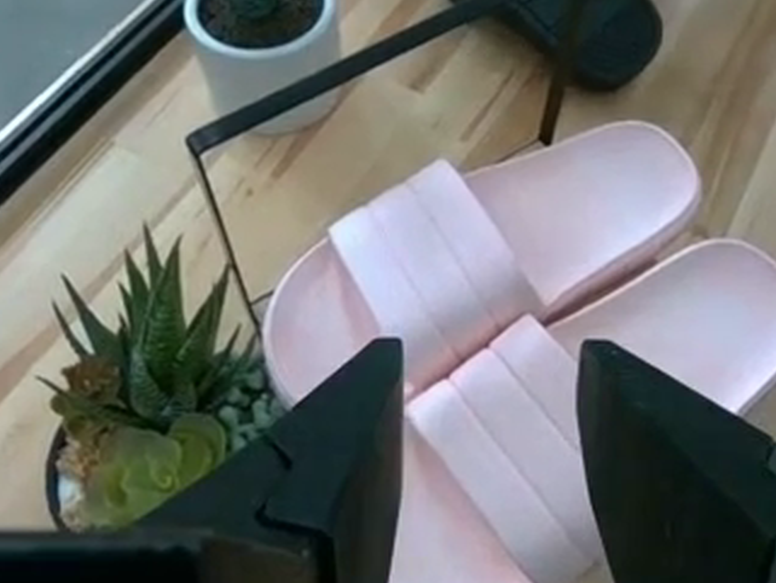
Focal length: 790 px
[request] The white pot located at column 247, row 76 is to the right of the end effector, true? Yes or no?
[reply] No.
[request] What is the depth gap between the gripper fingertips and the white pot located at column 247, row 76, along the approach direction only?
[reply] 390 millimetres.
